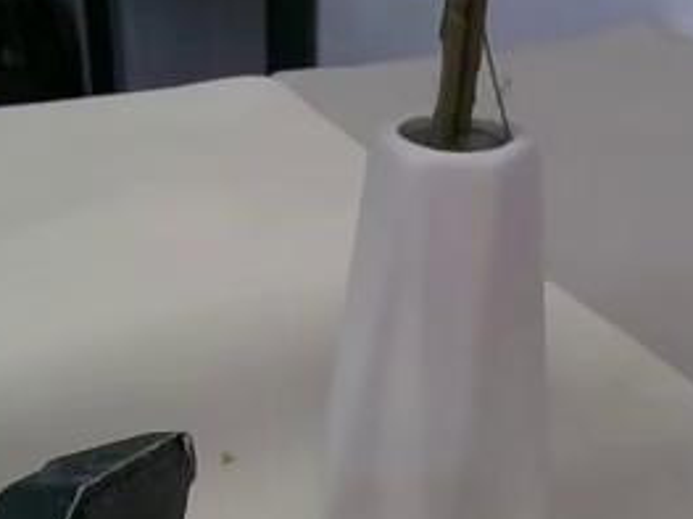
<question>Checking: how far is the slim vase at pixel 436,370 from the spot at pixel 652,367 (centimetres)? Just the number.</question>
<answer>21.8</answer>
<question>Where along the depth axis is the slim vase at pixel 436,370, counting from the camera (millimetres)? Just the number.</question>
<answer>293</answer>
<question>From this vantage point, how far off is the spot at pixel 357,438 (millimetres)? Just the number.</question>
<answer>308</answer>
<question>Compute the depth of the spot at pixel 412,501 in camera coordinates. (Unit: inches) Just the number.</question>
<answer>12.0</answer>
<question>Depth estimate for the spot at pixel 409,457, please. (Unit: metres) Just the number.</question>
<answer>0.301</answer>
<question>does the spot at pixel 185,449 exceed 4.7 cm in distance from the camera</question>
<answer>yes</answer>
